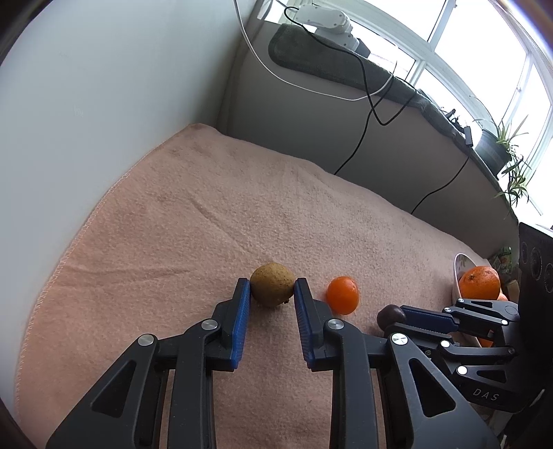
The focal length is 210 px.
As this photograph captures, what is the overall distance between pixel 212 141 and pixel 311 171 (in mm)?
130

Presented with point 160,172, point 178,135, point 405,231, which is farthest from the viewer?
point 405,231

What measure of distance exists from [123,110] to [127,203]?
0.073 meters

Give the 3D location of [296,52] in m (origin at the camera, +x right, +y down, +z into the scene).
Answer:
(0.040, -0.303, 0.269)

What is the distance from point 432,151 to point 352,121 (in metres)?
0.206

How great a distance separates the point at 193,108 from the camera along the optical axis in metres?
0.238

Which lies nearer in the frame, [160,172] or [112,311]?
[112,311]

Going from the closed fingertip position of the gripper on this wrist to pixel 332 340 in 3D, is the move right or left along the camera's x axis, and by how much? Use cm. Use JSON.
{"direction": "right", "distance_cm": 2.4}

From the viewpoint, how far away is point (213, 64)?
22.3cm

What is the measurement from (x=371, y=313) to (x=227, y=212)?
148mm

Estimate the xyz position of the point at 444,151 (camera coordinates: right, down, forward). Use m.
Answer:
(0.392, -0.177, 0.341)

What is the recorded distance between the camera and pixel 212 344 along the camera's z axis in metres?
0.072

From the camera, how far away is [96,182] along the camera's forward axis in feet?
0.367

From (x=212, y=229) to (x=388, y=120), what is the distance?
1.250ft

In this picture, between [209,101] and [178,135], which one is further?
[209,101]

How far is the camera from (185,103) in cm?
20.7

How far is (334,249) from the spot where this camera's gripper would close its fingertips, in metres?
0.083

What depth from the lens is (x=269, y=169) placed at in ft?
0.775

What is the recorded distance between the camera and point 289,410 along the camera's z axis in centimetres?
8.8

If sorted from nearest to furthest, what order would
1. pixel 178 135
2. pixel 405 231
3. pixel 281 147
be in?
pixel 178 135
pixel 405 231
pixel 281 147

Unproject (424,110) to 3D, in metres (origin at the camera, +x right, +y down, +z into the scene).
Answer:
(0.304, -0.239, 0.293)

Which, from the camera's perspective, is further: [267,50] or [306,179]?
[267,50]

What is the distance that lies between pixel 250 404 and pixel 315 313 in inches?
2.54

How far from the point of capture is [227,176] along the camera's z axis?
20.3 centimetres

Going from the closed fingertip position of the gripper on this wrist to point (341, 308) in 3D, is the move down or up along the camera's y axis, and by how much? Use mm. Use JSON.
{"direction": "down", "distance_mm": 20}

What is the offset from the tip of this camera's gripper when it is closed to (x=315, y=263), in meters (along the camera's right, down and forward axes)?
(0.035, -0.008, 0.040)

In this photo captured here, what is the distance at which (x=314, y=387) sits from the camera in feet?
0.334
